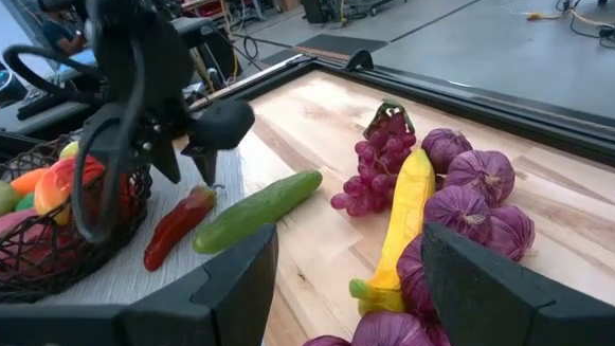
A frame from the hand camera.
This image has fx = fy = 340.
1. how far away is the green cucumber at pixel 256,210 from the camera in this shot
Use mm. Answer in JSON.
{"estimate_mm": 383}
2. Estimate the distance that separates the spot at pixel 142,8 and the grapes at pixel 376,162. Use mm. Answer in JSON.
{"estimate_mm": 244}
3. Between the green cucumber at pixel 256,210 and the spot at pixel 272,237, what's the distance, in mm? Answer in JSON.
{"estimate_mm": 292}
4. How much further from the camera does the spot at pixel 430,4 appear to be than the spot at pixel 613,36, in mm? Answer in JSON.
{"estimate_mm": 1851}
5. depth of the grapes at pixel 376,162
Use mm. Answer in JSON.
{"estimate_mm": 361}
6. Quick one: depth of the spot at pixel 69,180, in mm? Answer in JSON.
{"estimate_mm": 364}
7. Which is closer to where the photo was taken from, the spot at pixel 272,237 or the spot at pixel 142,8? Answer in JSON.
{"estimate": "spot at pixel 272,237"}
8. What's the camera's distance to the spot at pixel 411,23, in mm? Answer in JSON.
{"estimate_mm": 3740}
